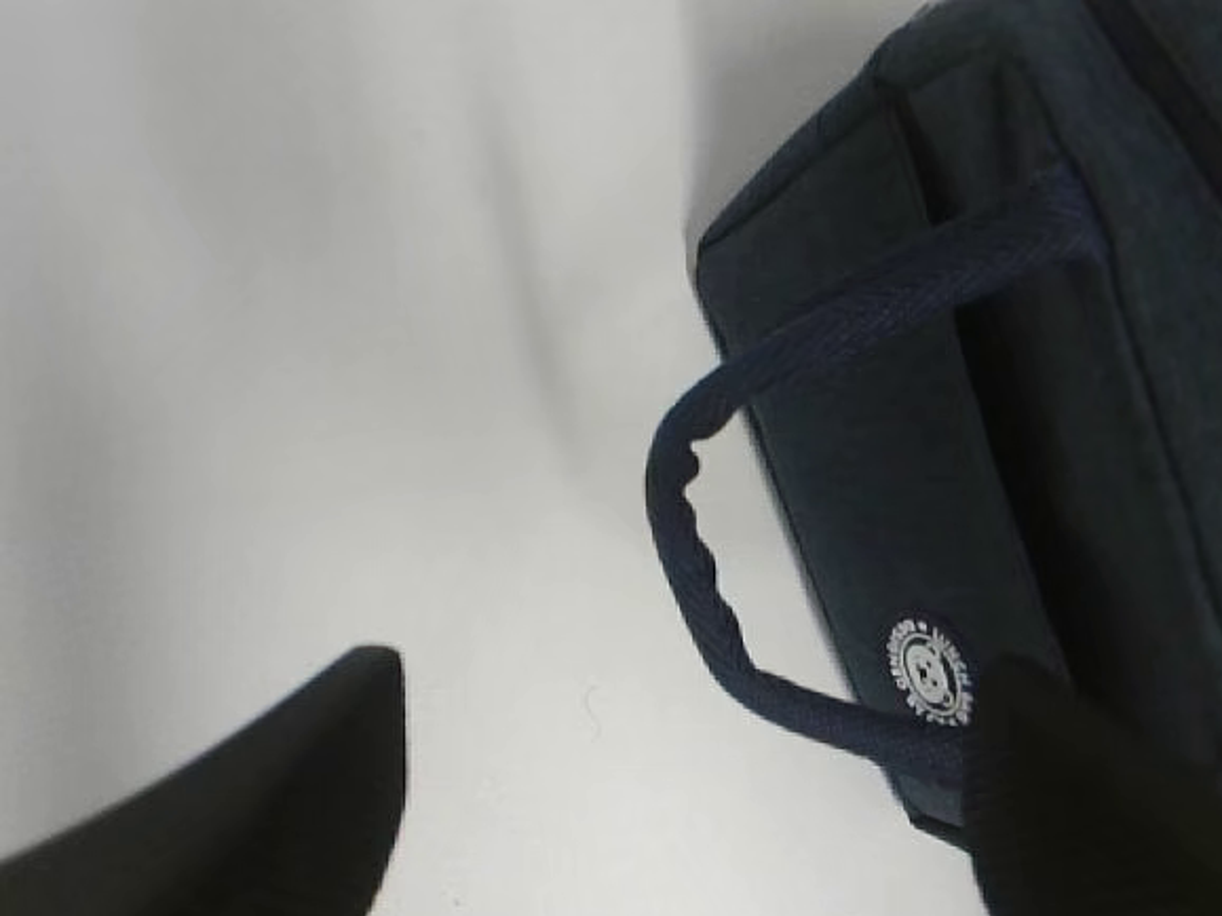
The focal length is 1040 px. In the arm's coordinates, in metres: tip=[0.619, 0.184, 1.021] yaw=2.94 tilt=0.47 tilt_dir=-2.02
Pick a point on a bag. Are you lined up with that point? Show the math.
Bag: pixel (1028, 311)
Going straight down, the gripper lands at: (597, 622)
Offset right in the image ≈ 0.077 m
Offset up in the image ≈ 0.072 m
Image right, in the arm's axes = (cos(yaw), sin(yaw)) = (cos(2.94), sin(2.94)) = (-0.980, 0.200)
Image up, in the arm's axes = (-sin(yaw), cos(yaw)) = (-0.200, -0.980)
Move = offset right * image right + offset up * image up = 0.077 * (-0.980, 0.200) + 0.072 * (-0.200, -0.980) = (-0.090, -0.055) m
Target = tip + move = (0.619, 0.184) + (-0.090, -0.055) = (0.529, 0.129) m
Distance to move = sqrt((-0.090)^2 + (-0.055)^2) = 0.105 m
Lined up (within 0.02 m)? 0.105 >= 0.02, so no
